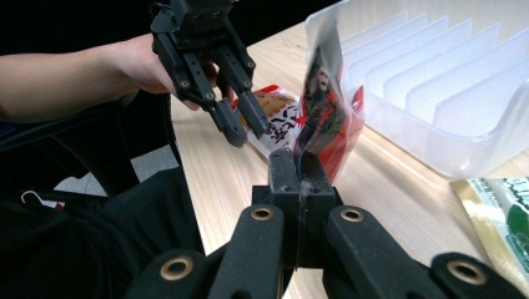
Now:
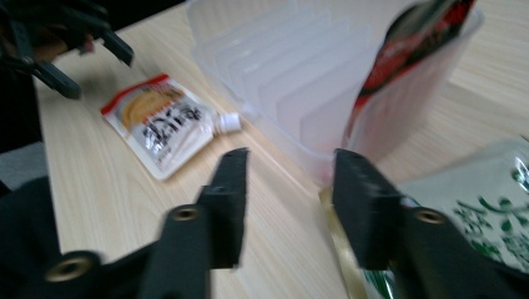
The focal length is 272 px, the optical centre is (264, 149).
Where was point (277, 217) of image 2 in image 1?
[402, 205]
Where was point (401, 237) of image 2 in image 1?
on the gripper
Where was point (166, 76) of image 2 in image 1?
[277, 86]
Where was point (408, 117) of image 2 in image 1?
out of view
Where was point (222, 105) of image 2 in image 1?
hidden
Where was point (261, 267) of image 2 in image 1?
hidden
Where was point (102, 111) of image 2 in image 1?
hidden
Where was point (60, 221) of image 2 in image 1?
[194, 197]
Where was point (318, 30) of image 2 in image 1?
[435, 35]
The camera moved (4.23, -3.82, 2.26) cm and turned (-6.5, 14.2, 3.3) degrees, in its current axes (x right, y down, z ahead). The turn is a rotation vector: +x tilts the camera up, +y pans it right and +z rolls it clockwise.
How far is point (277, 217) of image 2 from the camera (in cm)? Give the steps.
In image 1: (402, 205)
Lens distortion: small
Corrected for the turn = (402, 205) rotated by (6.5, -14.2, -3.3) degrees = (326, 165)
Parallax in y = 165 − 217 = -52 px
Pixels from centre = 165 − 149 = 16 px
Depth = (focal length × move down − pixels from centre × move ahead) ÷ parallax = (272 × (-3.82) − 16 × 2.26) ÷ (-52) = (-1039.04 − 36.16) ÷ (-52) = -1075.2 ÷ (-52) = 20.7 cm
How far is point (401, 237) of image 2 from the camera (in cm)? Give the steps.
In image 1: it moves with the camera, so can't triangulate
Depth ≈ 6.9 cm
